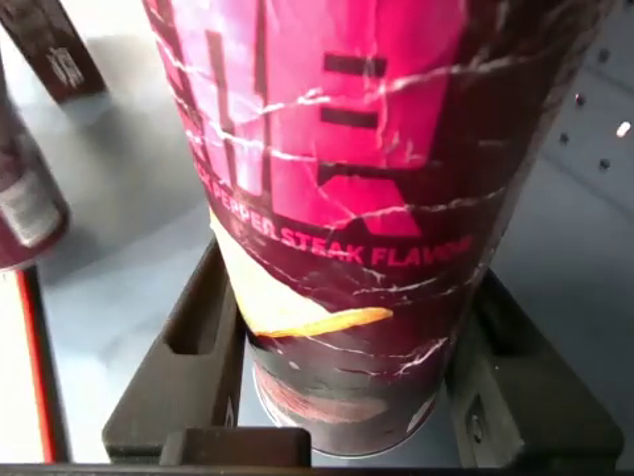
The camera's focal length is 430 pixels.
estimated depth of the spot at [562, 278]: 21.1 centimeters
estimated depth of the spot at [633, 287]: 20.3 centimeters
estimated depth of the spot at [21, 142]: 17.8 centimeters
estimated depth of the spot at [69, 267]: 24.4 centimeters
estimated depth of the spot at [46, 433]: 19.0 centimeters
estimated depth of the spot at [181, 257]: 23.7 centimeters
